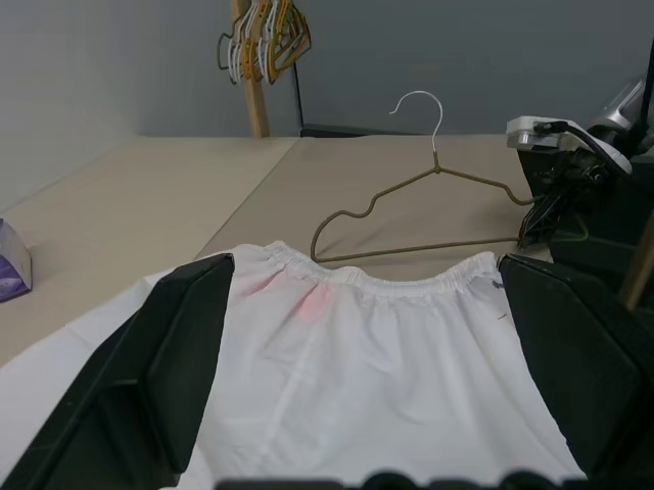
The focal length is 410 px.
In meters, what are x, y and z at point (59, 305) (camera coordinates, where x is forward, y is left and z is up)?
(0.391, 0.264, -0.060)

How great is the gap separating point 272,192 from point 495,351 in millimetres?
380

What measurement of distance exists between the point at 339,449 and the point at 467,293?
0.16m

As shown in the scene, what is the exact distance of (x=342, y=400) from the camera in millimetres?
268

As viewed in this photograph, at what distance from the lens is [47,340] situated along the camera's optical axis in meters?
0.29

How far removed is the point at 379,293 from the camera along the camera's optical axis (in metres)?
0.35

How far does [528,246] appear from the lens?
1.348ft

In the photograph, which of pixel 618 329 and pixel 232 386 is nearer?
pixel 618 329

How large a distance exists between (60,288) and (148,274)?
0.09m

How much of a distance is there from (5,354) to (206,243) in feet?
0.69

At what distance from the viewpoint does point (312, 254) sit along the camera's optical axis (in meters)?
0.43

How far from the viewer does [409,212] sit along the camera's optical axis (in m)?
0.49

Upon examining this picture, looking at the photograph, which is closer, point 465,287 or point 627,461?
point 627,461

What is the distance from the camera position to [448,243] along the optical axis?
0.43m

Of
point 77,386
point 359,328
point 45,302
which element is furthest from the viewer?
point 45,302

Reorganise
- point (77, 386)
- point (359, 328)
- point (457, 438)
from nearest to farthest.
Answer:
point (77, 386), point (457, 438), point (359, 328)

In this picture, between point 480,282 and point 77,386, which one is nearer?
point 77,386

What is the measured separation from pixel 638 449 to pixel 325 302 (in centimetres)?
28.3

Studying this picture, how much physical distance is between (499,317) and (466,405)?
0.07 m

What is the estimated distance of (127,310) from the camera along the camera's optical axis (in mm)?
318

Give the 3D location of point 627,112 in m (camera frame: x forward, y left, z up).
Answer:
(0.380, -0.293, 0.130)

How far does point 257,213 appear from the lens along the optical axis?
0.52m

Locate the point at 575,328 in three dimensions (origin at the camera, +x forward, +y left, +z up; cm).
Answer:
(7.3, -4.6, -1.5)
